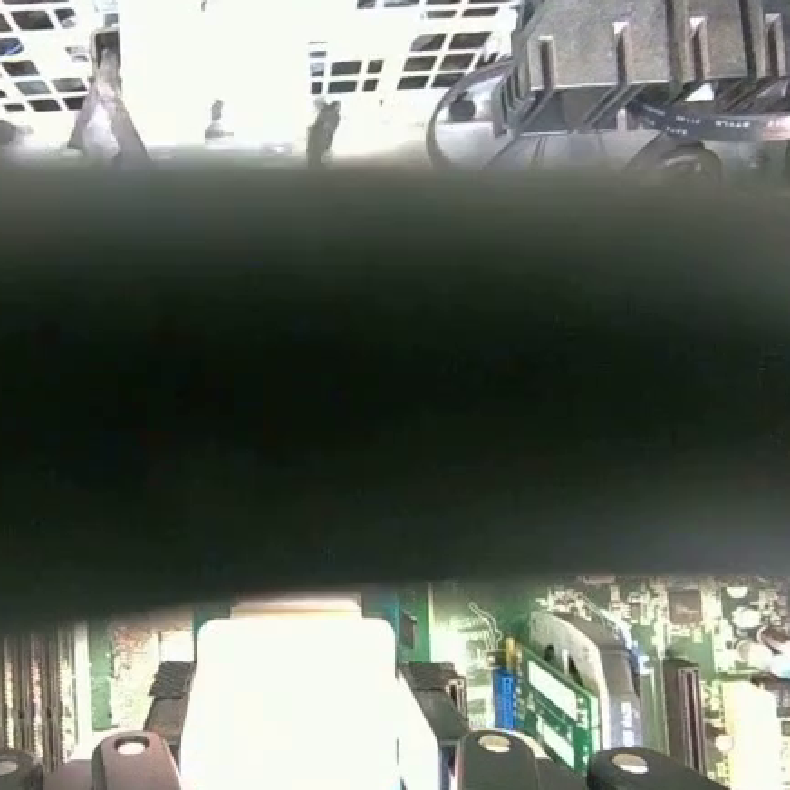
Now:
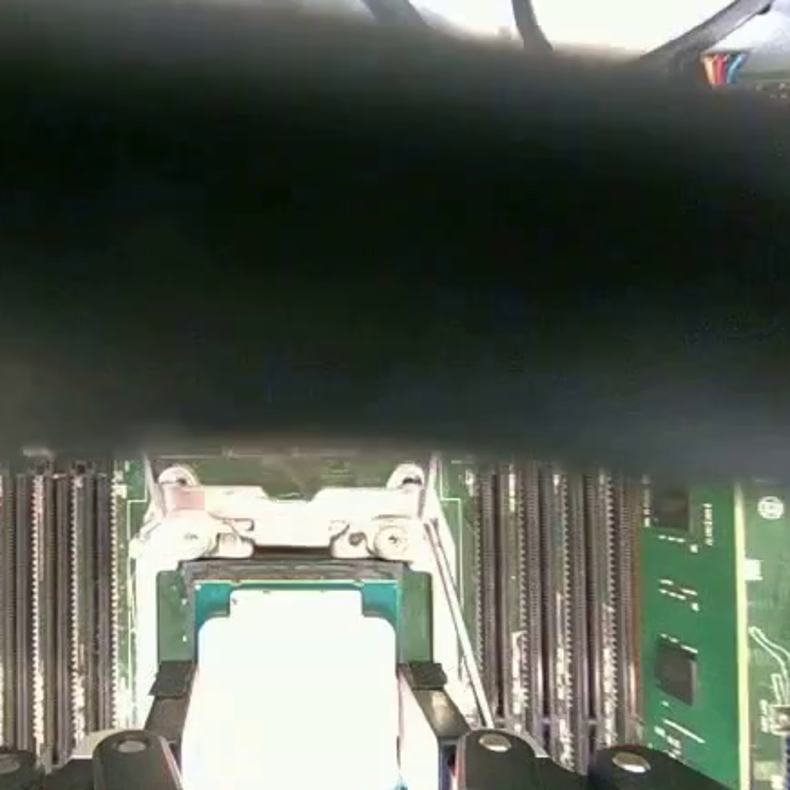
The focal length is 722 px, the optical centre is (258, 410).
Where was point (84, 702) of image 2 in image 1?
[38, 678]
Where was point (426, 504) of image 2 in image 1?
hidden
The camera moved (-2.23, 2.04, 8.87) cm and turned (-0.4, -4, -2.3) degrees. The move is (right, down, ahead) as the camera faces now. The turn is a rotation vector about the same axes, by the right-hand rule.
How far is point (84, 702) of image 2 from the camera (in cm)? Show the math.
Same point in image 1: (38, 678)
Lens distortion: small
With the camera's turn undone = (38, 678) rotated by (0.4, 4, 2.3) degrees = (82, 659)
Disparity in y = 659 - 702 = -43 px
Pixels from centre = 659 - 410 = 249 px
Depth = (focal length · move down - pixels from centre · move ahead) / disparity = (722 · 2.04 - 249 · 8.87) / (-43) = (1472.88 - 2208.63) / (-43) = -735.75 / (-43) = 17.1 cm
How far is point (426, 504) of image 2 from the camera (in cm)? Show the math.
Same point in image 1: hidden, so can't triangulate
Depth by eye ≈ 16.9 cm
